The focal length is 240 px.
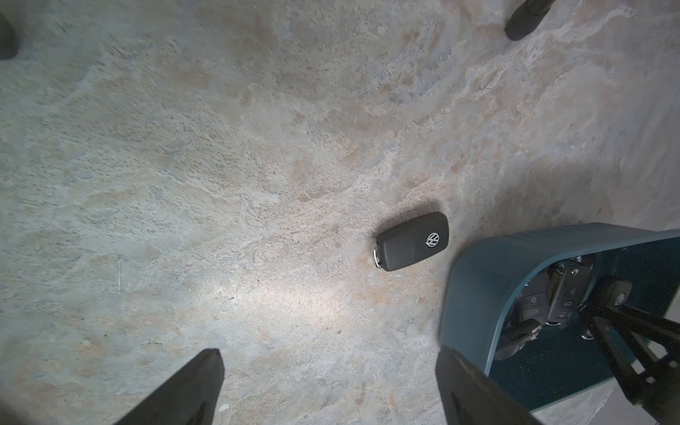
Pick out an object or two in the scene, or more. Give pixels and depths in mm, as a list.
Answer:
- black car key [413, 241]: 188 mm
- dark teal storage box [478, 288]: 194 mm

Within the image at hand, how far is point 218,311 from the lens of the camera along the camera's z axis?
0.583ft

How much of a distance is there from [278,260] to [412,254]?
0.349 feet

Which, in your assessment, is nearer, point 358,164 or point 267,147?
point 267,147

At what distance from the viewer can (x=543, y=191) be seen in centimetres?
23.6

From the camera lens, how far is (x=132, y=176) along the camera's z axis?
0.139 metres

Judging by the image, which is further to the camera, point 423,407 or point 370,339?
point 423,407

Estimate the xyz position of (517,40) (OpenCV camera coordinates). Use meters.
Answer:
(0.138, -0.126, 0.175)

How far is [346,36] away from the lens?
5.82 inches

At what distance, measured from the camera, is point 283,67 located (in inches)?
5.66

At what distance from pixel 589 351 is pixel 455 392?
351 millimetres

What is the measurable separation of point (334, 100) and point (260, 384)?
223mm

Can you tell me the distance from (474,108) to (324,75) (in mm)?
123

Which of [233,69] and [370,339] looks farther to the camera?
[370,339]

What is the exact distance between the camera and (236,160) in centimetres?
15.2

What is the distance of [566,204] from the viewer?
0.251m

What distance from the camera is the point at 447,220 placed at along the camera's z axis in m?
0.195

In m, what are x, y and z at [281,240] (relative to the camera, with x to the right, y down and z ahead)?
(-0.037, 0.012, 0.175)
